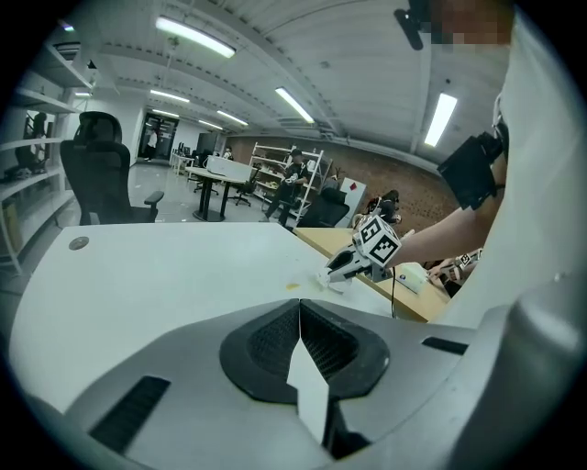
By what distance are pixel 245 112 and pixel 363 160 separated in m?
4.128

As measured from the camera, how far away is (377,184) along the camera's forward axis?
10.144 feet

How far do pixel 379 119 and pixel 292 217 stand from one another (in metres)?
3.111

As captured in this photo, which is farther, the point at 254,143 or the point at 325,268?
the point at 254,143

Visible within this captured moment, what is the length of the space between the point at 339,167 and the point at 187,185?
441.4 cm

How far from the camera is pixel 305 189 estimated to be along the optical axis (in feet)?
12.391

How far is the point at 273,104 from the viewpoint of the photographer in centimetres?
295.3

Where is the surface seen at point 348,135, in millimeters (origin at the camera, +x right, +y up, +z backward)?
(1457, 2726, -3294)

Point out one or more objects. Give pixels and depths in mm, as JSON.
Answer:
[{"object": "tissue", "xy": [338, 285], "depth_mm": 341}]

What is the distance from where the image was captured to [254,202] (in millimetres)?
3976

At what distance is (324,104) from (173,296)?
11.858 ft

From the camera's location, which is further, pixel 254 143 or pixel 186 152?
pixel 254 143

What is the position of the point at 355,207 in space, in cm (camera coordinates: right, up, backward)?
(129.0, 56.3, -290.6)

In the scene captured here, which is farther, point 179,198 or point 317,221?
point 179,198

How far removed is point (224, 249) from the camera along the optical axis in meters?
0.349

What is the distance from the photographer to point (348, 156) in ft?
11.205

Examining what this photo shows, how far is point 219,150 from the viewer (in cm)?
492.9

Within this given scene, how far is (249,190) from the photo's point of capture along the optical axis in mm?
3530
